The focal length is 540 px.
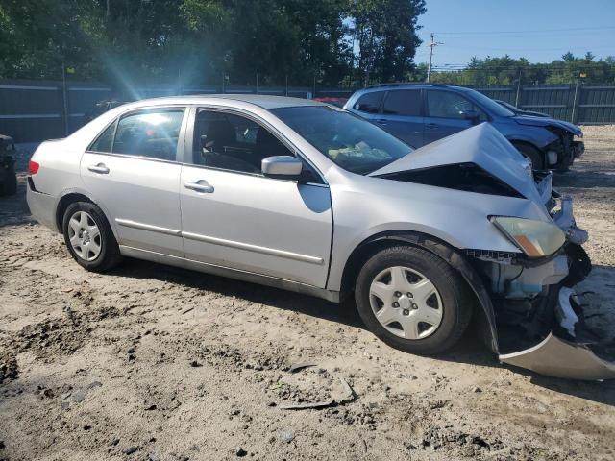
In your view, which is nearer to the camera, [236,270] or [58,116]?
[236,270]

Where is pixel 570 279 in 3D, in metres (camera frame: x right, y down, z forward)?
(1.85, 0.34, 3.78)

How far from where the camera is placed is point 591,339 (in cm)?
344

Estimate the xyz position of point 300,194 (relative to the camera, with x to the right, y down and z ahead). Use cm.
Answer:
(-5, -25, 375)

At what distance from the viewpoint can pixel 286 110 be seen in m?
4.32

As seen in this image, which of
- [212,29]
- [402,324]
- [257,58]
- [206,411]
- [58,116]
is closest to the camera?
[206,411]

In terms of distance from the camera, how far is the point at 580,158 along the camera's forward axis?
13.9 meters

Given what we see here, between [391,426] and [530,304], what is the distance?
1234 mm

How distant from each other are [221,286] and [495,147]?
2548mm

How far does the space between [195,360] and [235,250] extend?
36.8 inches

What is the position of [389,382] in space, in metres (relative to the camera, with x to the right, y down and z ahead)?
(0.49, 0.91, 3.21)

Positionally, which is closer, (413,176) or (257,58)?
(413,176)

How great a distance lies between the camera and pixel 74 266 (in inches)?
208

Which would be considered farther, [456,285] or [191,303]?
[191,303]

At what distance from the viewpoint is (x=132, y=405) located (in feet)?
9.82

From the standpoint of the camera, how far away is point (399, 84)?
10125 mm

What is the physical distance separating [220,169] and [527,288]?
92.9 inches

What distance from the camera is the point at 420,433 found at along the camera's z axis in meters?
2.73

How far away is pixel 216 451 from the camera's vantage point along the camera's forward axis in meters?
2.61

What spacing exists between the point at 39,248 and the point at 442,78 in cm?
7287

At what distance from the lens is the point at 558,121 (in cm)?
984

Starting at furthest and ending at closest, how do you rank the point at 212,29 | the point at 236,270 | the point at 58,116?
the point at 212,29, the point at 58,116, the point at 236,270

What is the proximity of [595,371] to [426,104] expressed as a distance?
7369 millimetres
